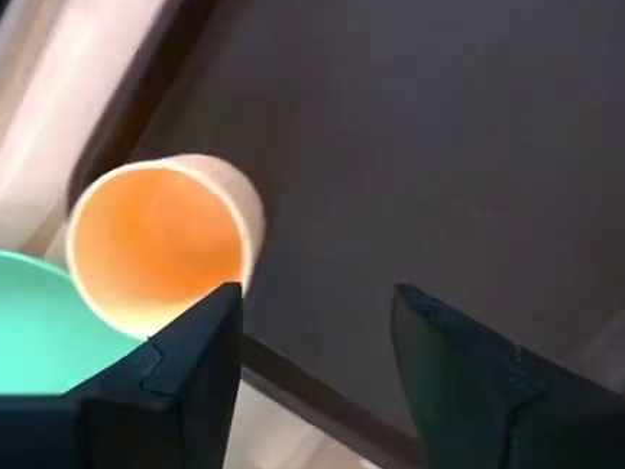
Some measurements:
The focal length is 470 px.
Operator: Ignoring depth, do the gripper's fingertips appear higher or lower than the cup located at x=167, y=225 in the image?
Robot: lower
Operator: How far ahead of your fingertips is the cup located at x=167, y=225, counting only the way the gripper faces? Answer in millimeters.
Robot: 177
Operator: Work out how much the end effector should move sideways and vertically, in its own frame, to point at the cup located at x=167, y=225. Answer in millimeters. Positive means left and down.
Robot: 81, 42
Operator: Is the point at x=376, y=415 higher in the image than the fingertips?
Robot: no
